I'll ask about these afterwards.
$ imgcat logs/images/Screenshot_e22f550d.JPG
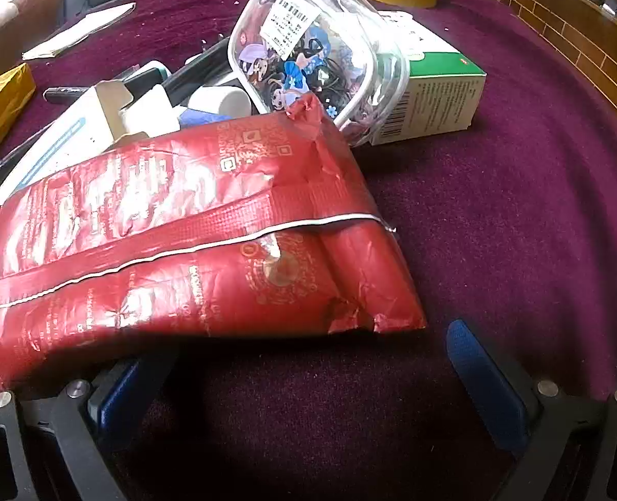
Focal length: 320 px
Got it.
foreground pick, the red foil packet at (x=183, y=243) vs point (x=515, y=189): The red foil packet at (x=183, y=243)
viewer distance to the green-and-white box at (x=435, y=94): 14.1 cm
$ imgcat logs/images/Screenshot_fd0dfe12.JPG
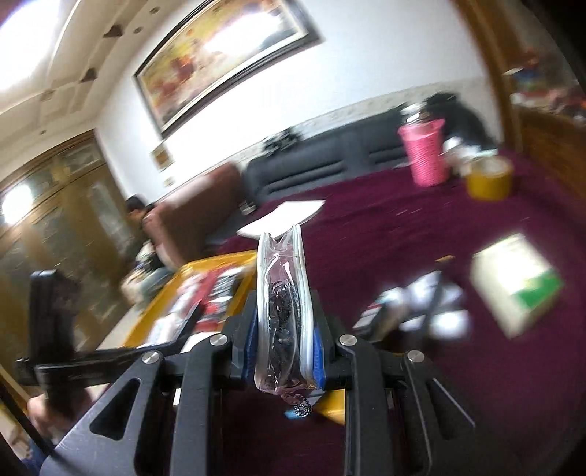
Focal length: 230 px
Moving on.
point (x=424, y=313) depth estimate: 19.0 cm
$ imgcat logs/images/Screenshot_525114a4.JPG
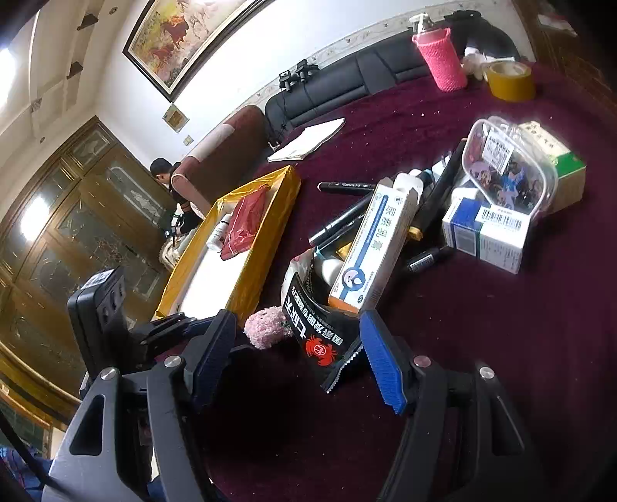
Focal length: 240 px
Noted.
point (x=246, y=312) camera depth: 28.0 cm
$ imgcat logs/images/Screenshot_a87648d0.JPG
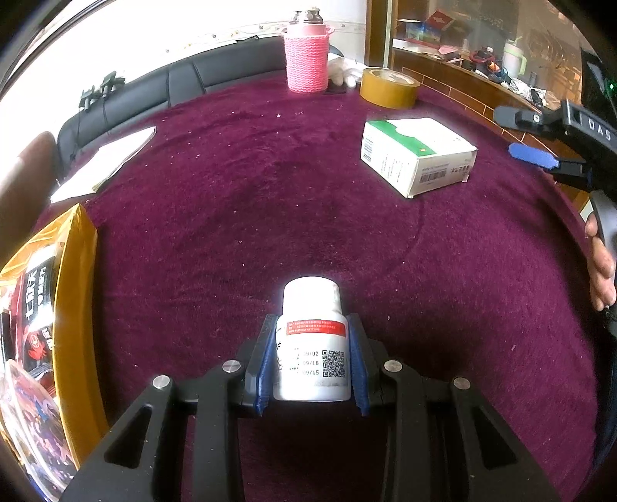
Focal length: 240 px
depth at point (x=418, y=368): 11.2 cm
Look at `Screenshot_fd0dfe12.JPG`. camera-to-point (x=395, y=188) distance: 49.6 cm
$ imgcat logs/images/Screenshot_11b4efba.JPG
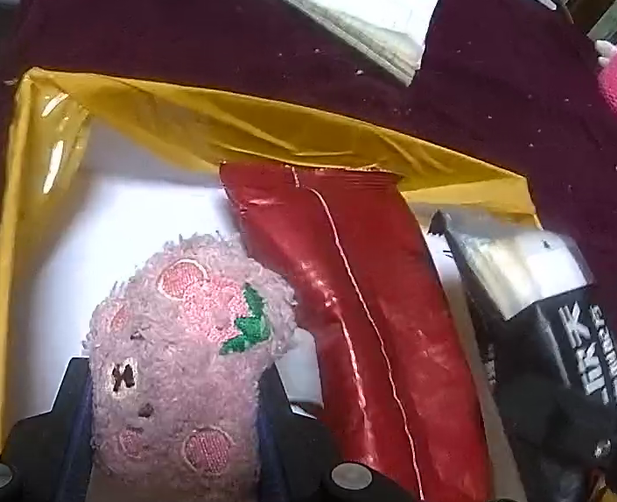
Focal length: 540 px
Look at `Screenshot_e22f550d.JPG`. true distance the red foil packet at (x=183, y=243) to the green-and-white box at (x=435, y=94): 14.0 cm
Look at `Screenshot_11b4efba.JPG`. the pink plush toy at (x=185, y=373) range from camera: 8.8 cm
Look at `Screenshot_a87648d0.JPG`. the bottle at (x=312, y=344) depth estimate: 8.3 cm
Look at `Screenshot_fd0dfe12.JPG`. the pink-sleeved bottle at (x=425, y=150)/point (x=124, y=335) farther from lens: Point (x=124, y=335)
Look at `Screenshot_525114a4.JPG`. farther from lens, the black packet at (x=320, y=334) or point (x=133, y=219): Point (x=133, y=219)
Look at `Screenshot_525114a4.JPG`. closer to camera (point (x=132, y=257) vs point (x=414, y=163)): Point (x=414, y=163)
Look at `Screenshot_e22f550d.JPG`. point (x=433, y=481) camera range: 8.4 cm
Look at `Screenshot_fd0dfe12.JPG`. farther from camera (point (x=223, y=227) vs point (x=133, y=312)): Point (x=133, y=312)
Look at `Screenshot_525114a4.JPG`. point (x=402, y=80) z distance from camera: 101.0 cm
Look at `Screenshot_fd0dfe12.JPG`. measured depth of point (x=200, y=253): 149.0 cm
